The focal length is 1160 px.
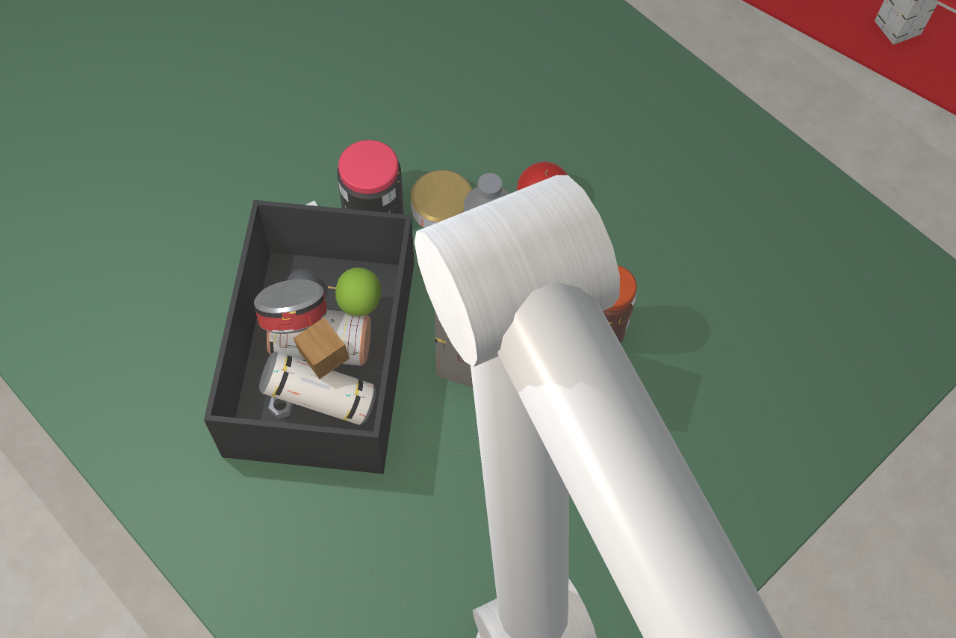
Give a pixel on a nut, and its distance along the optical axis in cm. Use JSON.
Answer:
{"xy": [279, 412], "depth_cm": 143.3}

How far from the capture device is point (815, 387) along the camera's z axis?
58.39 inches

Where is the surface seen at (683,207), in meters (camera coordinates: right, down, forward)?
(0.285, -0.155, 1.606)

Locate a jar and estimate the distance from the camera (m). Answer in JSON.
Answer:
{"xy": [370, 178], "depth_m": 1.468}

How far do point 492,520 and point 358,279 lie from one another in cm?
52.4

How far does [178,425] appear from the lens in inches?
56.70

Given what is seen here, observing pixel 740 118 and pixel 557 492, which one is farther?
pixel 740 118

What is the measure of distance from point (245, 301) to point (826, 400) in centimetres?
74.5

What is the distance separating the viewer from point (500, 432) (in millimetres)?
829

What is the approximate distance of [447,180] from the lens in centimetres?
157.6

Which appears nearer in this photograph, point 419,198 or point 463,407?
point 463,407

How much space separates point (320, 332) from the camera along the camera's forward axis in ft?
4.475

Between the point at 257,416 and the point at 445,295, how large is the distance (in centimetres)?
78.6

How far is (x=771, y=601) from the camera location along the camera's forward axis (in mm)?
2014

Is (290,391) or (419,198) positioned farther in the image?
(419,198)

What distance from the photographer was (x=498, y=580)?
41.77 inches

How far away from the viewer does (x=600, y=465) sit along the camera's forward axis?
0.658 meters

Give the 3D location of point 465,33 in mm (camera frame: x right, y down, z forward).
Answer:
(-19, -429, 1741)

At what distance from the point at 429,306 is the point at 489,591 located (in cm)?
38.4
